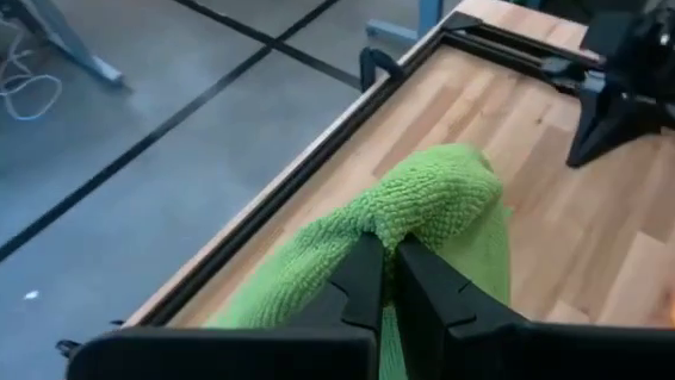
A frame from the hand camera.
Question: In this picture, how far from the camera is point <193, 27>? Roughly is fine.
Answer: 2.5 m

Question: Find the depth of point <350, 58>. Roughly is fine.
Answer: 2.1 m

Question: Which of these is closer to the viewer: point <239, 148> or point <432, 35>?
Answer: Point <432, 35>

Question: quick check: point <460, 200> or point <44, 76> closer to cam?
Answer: Point <460, 200>

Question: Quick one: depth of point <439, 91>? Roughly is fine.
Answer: 0.7 m

